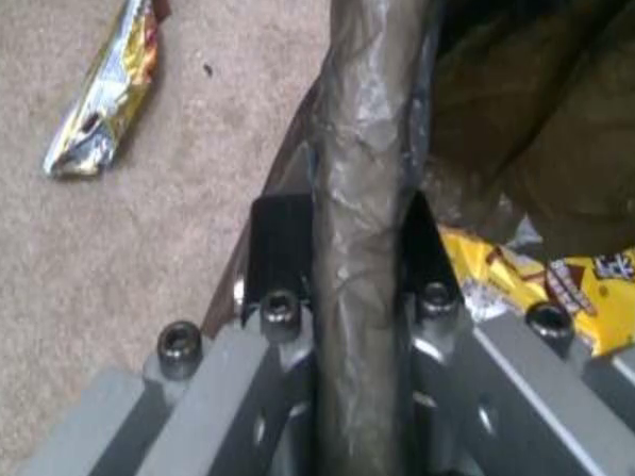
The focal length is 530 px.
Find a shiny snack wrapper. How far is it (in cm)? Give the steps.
Pixel: (120, 78)
Endpoints: (93, 62), (147, 90)
Apparent span = √((147 - 93)² + (90 - 62)²) = 61 px
Real span ≈ 5.7 cm
Distance from the camera = focal length · real span / apparent span = 530 · 5.7 / 61 = 49.5 cm
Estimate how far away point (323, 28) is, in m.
0.565
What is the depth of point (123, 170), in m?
0.457
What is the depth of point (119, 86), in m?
0.464
